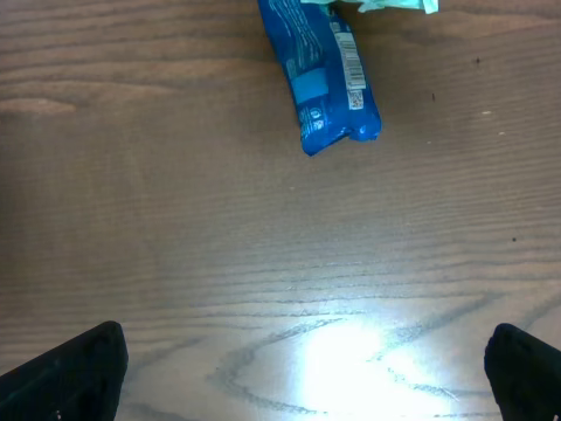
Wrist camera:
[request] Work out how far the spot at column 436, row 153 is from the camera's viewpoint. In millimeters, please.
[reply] 260 mm
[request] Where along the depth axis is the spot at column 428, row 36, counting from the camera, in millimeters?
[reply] 257 mm
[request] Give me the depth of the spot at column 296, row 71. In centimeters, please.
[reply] 23.7 cm
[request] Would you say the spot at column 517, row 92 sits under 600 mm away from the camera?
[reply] Yes
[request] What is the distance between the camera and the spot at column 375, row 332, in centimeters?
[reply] 27.3 cm
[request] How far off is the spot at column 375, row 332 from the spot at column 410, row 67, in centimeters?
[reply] 19.1 cm
